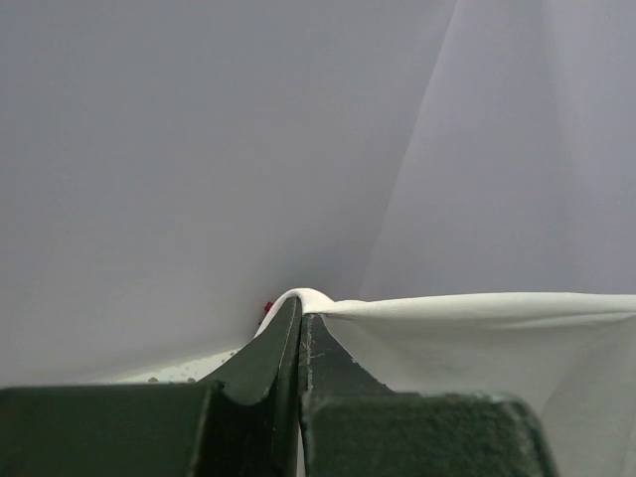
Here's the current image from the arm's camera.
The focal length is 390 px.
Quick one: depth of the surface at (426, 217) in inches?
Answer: About 39.7 in.
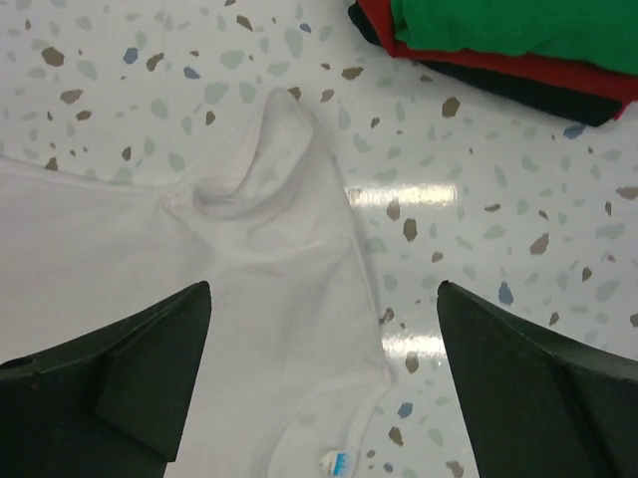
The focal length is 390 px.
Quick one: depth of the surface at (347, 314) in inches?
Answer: About 13.9 in.
